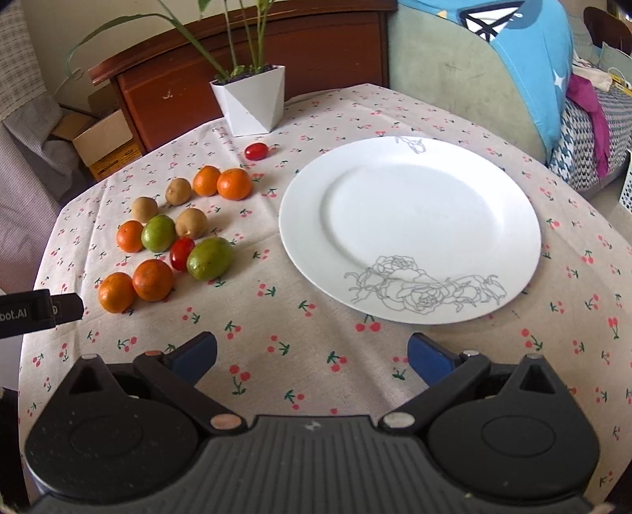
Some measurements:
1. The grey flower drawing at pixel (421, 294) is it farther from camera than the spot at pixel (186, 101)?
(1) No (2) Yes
(1) No
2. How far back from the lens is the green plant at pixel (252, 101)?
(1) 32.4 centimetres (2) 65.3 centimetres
(1) 32.4 centimetres
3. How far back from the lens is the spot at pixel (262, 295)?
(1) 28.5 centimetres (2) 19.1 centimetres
(2) 19.1 centimetres
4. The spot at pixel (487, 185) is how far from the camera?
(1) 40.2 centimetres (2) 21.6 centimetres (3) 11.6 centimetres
(2) 21.6 centimetres
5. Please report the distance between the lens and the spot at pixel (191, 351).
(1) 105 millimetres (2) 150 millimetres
(1) 105 millimetres
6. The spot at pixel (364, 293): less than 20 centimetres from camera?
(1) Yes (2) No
(1) Yes
